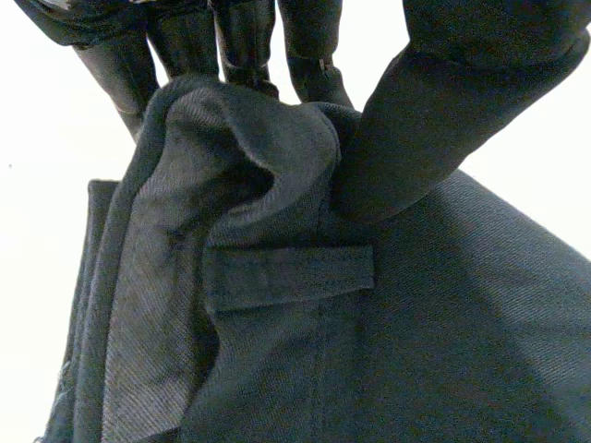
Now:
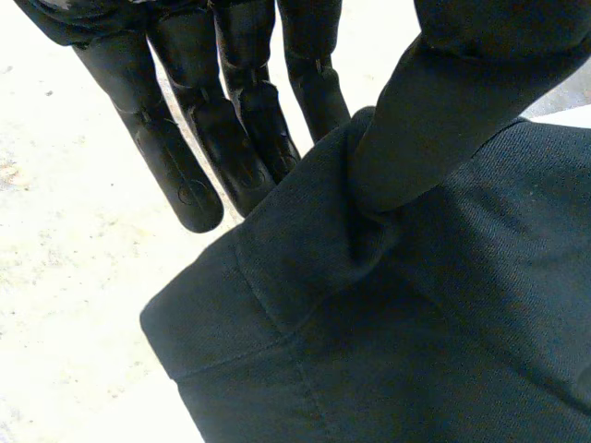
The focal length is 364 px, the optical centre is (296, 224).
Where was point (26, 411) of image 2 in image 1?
out of view
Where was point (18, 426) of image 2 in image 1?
out of view
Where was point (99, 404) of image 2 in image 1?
out of view
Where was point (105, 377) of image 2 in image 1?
out of view
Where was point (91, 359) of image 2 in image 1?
out of view
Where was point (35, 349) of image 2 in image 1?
out of view
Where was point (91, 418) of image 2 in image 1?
out of view
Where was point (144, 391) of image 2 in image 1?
out of view
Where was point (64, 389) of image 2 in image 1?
out of view
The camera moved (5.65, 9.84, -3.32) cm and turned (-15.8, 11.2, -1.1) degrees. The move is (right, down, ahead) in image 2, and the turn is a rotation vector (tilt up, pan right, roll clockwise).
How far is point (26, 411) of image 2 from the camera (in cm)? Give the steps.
Same point in image 1: out of view, so can't triangulate
Estimated depth: about 58.5 cm
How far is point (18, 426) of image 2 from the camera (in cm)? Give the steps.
Same point in image 1: out of view, so can't triangulate
Estimated depth: about 58.2 cm
